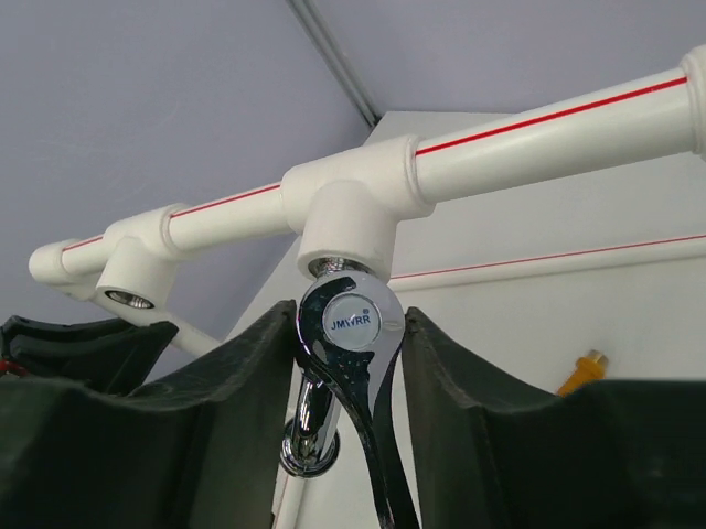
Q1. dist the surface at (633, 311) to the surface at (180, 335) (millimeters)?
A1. 464 millimeters.

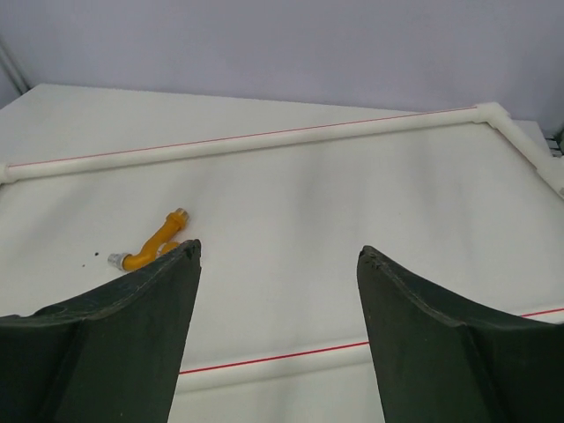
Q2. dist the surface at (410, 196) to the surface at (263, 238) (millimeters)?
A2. 223 millimeters.

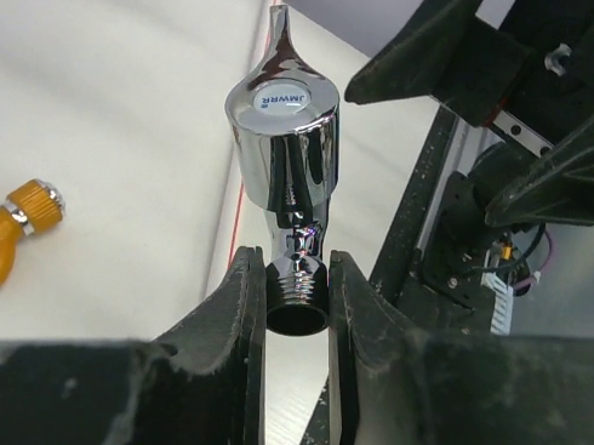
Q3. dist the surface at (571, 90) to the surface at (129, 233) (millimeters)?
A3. 344 millimeters.

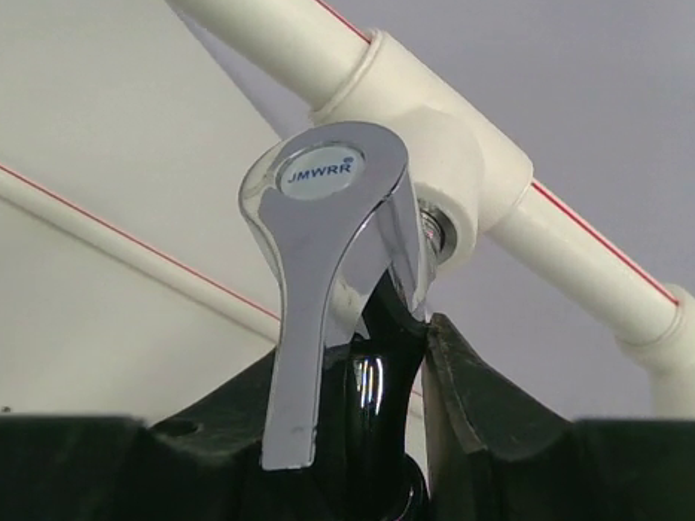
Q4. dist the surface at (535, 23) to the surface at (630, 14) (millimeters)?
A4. 85 millimeters.

